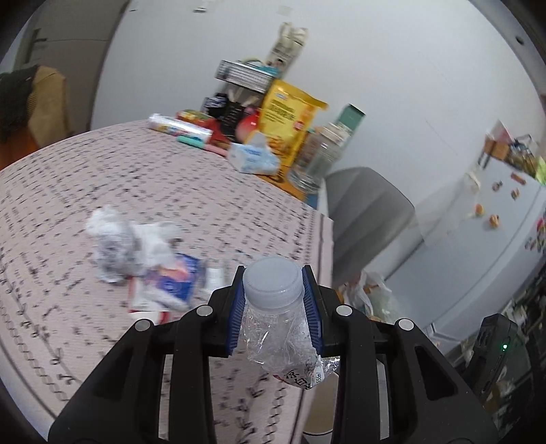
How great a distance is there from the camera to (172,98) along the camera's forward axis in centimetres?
99.4

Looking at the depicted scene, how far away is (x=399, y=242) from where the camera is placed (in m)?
1.09

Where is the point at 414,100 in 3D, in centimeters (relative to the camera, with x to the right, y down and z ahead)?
(69.6, -57.8, 73.1)

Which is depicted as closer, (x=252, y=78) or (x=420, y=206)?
(x=252, y=78)

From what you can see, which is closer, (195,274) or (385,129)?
(195,274)

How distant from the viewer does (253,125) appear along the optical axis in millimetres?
710

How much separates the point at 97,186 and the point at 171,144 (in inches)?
11.07

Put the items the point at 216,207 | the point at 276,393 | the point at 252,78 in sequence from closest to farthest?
1. the point at 276,393
2. the point at 216,207
3. the point at 252,78

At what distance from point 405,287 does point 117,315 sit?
1.28 metres

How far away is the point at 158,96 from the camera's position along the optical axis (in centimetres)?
99.9

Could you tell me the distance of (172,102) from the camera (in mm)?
1006

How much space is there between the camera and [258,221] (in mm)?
421

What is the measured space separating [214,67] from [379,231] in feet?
3.67

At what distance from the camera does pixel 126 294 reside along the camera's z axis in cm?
18.4

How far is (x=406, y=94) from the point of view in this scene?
2.389 feet

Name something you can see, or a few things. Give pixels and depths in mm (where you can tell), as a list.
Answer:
- patterned tablecloth (102, 170): 301 mm
- crushed clear plastic bottle (278, 317)

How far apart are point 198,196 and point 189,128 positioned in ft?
0.96

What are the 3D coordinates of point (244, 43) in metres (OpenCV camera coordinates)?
(-0.144, -0.891, 0.788)
